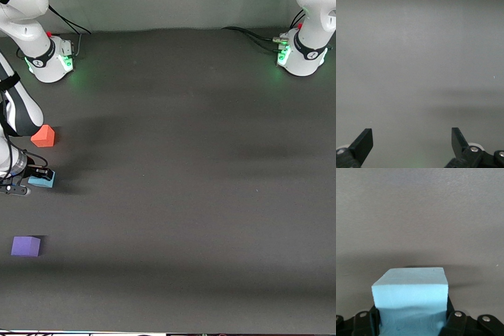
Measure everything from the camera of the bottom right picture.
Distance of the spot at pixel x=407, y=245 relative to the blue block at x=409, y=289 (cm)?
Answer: 7.4 cm.
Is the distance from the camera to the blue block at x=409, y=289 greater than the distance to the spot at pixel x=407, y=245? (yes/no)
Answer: No.
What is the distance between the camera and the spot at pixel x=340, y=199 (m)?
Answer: 0.174 m.
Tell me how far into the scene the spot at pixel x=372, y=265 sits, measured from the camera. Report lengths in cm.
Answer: 19.2 cm.
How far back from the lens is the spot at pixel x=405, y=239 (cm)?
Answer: 18.4 cm.
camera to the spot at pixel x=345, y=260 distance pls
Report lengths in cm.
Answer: 19.1 cm.
